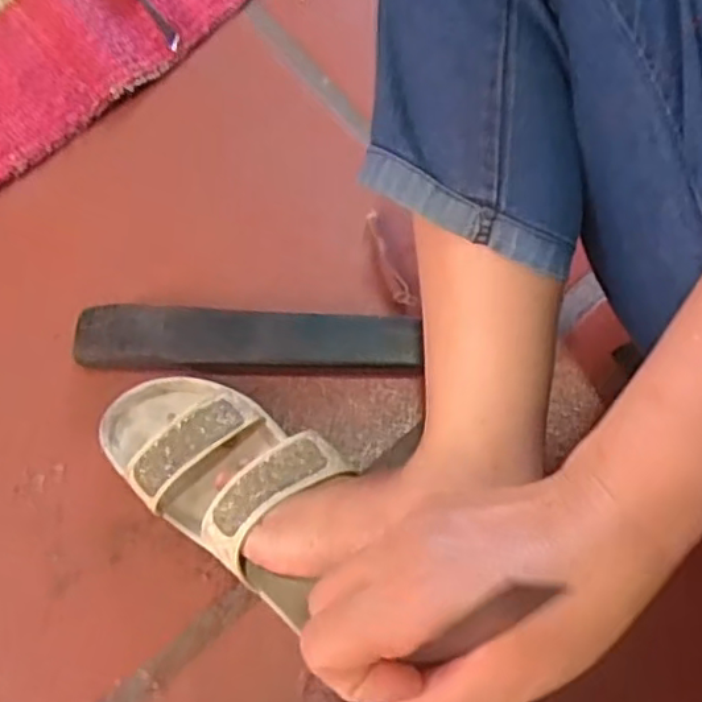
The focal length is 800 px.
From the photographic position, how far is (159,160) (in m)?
0.590

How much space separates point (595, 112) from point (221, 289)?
0.999 feet

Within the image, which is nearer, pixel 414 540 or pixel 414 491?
pixel 414 540

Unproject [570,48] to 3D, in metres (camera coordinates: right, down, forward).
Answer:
(0.101, -0.139, 0.359)

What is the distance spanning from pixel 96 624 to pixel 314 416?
191mm

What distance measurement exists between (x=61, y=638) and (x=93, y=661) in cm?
2.6

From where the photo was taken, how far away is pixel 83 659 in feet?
1.711

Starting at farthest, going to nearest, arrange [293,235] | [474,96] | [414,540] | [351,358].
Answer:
[293,235] > [351,358] > [474,96] > [414,540]

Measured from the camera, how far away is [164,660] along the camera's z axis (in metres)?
0.518

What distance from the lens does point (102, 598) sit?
530 mm

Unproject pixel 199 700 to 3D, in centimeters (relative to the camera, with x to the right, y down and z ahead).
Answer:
(-9.3, 21.6, 50.9)

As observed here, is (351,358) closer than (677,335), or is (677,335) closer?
(677,335)

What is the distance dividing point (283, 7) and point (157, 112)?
127 mm

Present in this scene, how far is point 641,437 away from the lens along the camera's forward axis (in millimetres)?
265

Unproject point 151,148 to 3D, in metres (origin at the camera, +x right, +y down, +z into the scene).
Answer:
(-0.146, -0.149, 0.591)

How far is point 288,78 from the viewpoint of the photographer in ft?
1.942

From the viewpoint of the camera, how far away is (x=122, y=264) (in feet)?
1.901

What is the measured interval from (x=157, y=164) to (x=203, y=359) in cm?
16.3

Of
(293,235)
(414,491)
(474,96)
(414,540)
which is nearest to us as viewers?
(414,540)

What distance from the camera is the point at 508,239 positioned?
0.372 meters

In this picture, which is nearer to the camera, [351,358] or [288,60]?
[351,358]

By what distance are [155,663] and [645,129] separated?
425mm

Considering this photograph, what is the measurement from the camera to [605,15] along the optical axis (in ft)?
1.113
